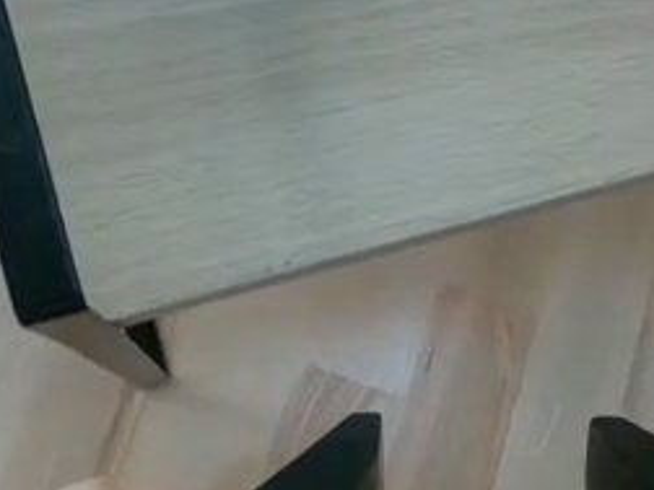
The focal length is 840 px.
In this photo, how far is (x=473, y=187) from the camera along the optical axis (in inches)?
7.35

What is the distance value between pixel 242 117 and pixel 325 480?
0.12 meters

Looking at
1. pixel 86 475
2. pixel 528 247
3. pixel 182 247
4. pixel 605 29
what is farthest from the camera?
pixel 528 247

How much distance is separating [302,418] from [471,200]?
0.516 ft

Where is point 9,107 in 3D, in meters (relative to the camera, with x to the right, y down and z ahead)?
(-0.055, -0.024, 0.156)

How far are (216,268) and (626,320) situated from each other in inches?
8.72

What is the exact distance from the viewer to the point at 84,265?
175mm

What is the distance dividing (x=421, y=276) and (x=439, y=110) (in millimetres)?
152

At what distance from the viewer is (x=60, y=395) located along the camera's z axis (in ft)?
1.02

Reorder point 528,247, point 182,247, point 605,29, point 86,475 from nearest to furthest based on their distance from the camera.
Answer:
point 182,247
point 605,29
point 86,475
point 528,247

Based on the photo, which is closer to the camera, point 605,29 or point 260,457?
point 605,29

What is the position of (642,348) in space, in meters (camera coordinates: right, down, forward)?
(0.132, 0.043, 0.338)

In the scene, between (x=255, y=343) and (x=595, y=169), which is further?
(x=255, y=343)

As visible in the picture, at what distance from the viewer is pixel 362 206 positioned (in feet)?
0.60

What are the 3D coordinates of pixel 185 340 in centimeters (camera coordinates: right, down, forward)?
(-5.2, 3.6, 32.0)

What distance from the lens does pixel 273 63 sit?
18.8 cm

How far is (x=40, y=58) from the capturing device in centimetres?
18.3

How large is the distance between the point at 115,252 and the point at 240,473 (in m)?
0.16

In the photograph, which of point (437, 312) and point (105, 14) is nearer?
point (105, 14)

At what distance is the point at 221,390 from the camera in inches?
12.50

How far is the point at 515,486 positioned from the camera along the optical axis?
0.32 m

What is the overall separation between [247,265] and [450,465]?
0.17 metres

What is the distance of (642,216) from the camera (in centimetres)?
35.1
